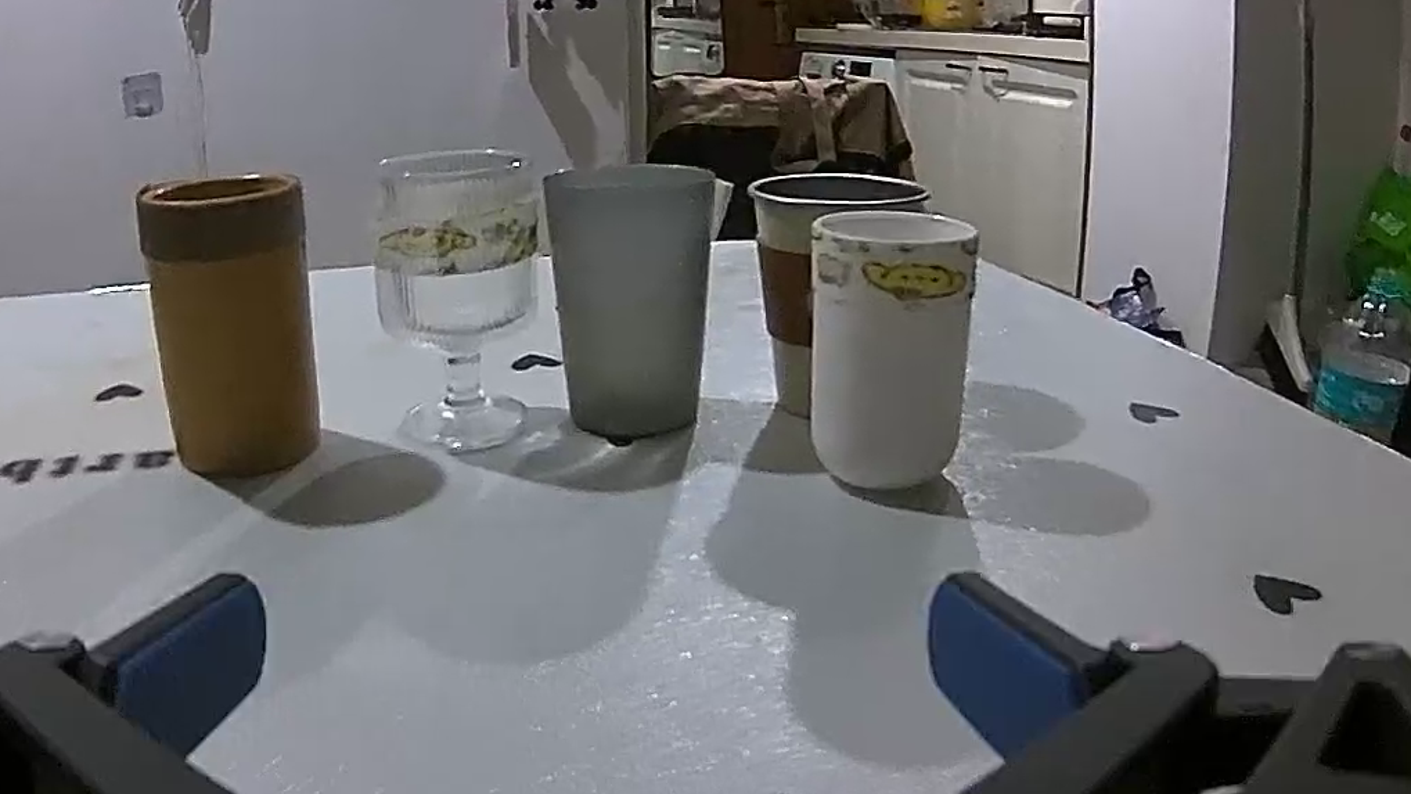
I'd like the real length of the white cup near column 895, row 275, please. 10.7 centimeters
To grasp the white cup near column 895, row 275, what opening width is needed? 5.9 centimeters
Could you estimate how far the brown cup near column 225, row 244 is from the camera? 38.9 centimeters
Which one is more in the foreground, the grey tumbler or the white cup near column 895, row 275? the white cup
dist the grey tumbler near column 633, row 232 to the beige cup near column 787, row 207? 6.8 centimeters
